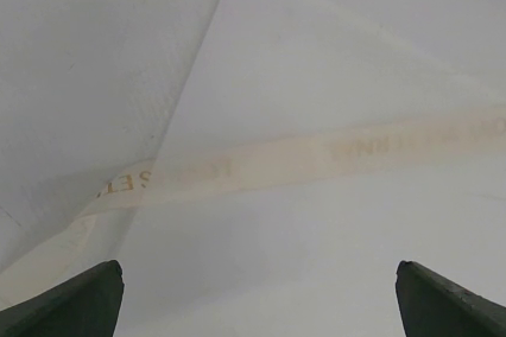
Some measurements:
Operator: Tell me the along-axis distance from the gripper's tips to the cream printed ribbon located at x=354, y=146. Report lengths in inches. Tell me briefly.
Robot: Looks like 4.3 inches.
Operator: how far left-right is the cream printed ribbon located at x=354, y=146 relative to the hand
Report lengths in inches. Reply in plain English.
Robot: For the cream printed ribbon located at x=354, y=146: 2.0 inches to the right.
